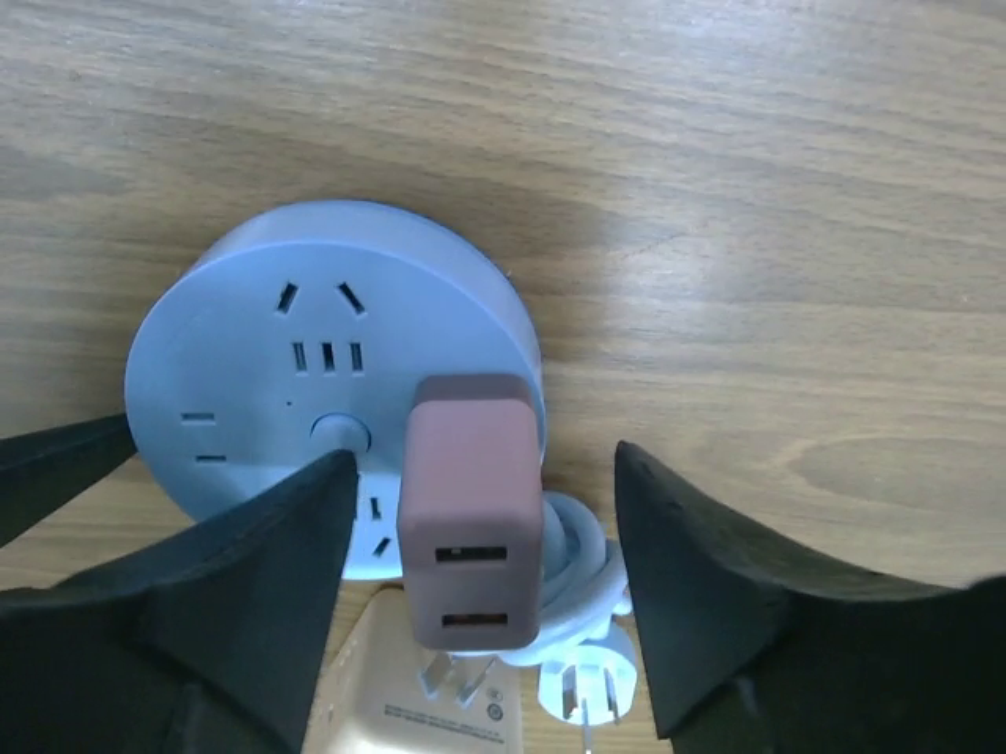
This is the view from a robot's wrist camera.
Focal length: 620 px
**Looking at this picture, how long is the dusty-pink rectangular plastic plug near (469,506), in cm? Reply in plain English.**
The overall length of the dusty-pink rectangular plastic plug near (469,506) works out to 5.5cm.

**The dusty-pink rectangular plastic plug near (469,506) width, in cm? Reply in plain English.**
To fit around the dusty-pink rectangular plastic plug near (469,506), the fingers should spread 2.5cm.

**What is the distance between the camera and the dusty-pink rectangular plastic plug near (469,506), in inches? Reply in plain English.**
The z-distance from the camera to the dusty-pink rectangular plastic plug near (469,506) is 4.0in.

